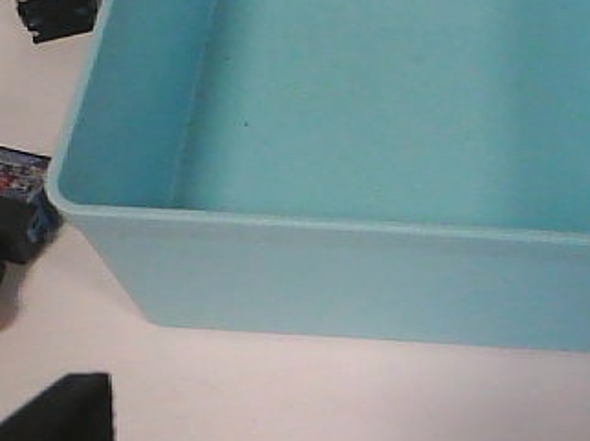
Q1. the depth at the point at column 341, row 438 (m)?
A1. Around 0.353 m.

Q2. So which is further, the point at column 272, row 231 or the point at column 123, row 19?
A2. The point at column 123, row 19 is further away.

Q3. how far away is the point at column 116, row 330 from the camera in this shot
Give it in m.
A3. Estimated at 0.384 m.

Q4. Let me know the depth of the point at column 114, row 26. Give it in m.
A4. It's roughly 0.340 m from the lens.

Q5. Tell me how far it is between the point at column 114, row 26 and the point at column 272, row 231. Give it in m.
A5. It comes to 0.108 m.

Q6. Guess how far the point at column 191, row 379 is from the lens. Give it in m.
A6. Its depth is about 0.370 m.

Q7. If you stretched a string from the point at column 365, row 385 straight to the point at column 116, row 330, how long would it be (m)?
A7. I get 0.106 m.

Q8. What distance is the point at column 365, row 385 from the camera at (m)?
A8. I'd say 0.363 m.

